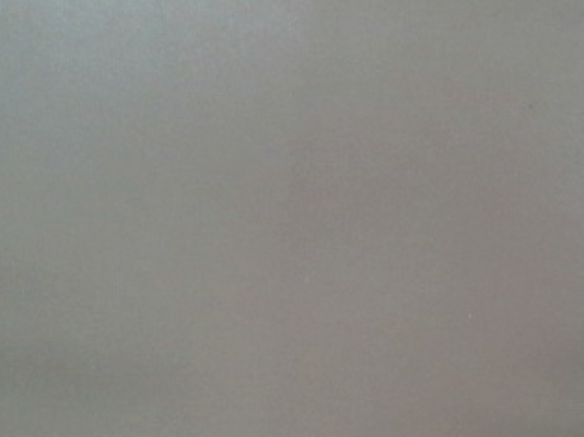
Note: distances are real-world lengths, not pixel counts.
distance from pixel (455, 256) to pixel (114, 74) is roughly 0.301 m
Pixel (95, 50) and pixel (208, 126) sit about 0.104 m from each other.
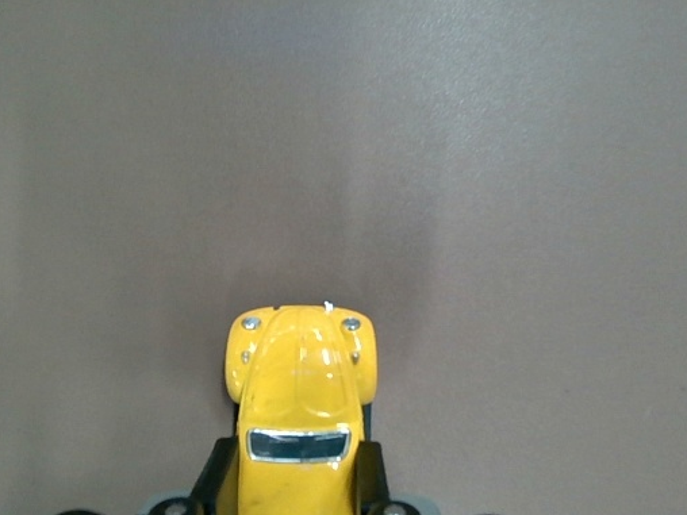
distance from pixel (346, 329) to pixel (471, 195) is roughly 0.062 m
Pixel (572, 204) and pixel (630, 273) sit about 0.031 m from each other.
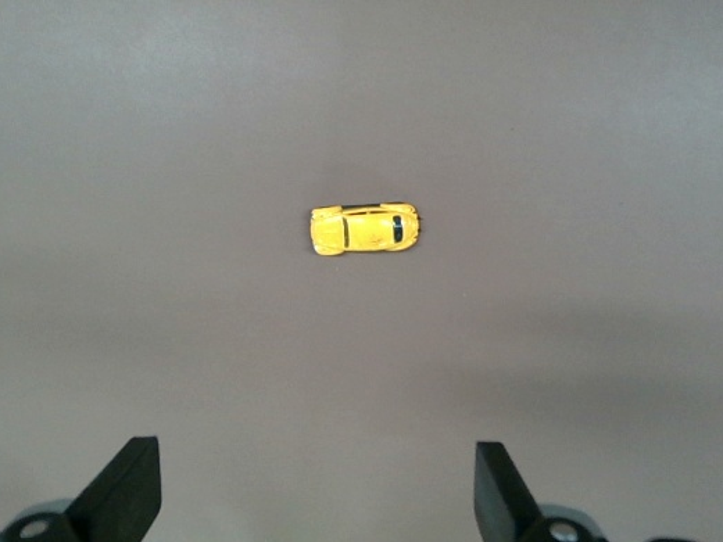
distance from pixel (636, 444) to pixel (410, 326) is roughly 0.272 m
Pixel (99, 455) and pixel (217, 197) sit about 0.336 m from each other.
